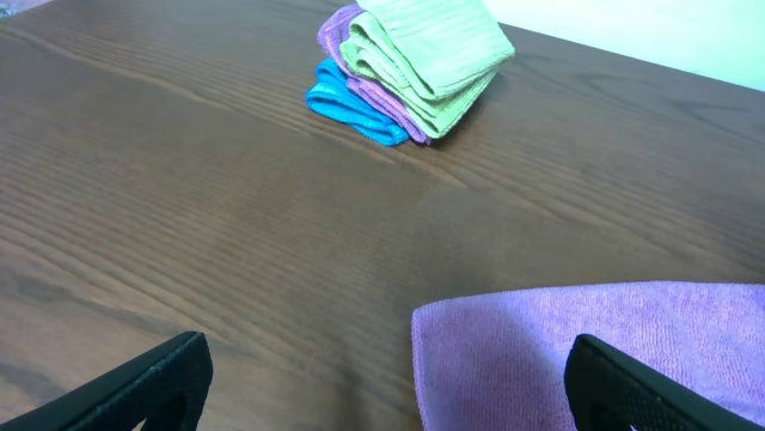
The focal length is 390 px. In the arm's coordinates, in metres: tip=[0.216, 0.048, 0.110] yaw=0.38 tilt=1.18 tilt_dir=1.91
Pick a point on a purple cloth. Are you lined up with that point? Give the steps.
Purple cloth: pixel (493, 340)
Spot straight below the gripper: below the image
Offset right in the image ≈ 0.067 m
Offset up in the image ≈ 0.047 m
Image right, in the arm's axes = (cos(yaw), sin(yaw)) = (cos(0.38), sin(0.38)) = (0.929, 0.371)
Image up, in the arm's axes = (-sin(yaw), cos(yaw)) = (-0.371, 0.929)
Move = offset right * image right + offset up * image up = 0.067 * (0.929, 0.371) + 0.047 * (-0.371, 0.929) = (0.045, 0.069) m
New position = tip + move = (0.216, 0.048) + (0.045, 0.069) = (0.261, 0.117) m
Distance to move = sqrt(0.045^2 + 0.069^2) = 0.082 m
Lined up (within 0.02 m)? 0.082 >= 0.02, so no
